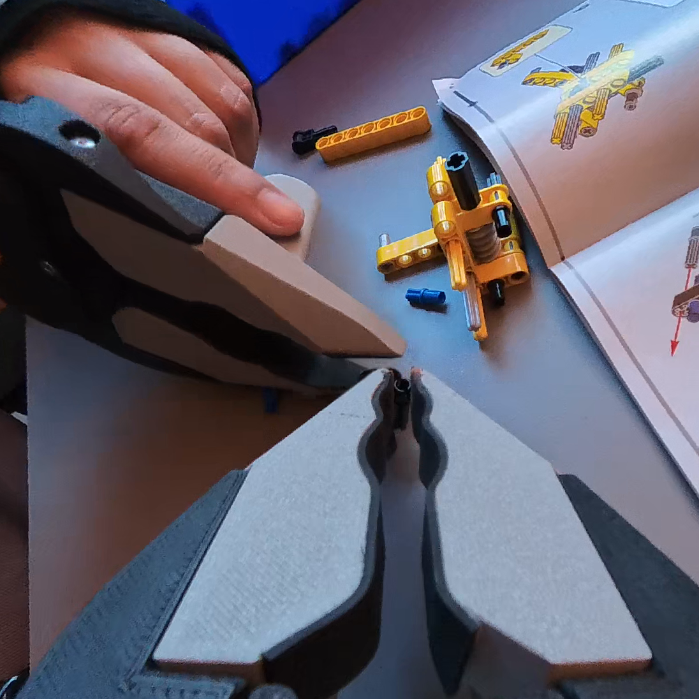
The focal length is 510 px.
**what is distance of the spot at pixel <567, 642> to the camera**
5.9 centimetres

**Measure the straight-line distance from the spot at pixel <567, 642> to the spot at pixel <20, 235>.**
18.1 centimetres

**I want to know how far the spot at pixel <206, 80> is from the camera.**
20.2 centimetres

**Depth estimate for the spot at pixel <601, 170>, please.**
16.7 centimetres

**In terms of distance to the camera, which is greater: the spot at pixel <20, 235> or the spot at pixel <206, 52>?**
The spot at pixel <206, 52>

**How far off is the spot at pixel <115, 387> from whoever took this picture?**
26.1 centimetres

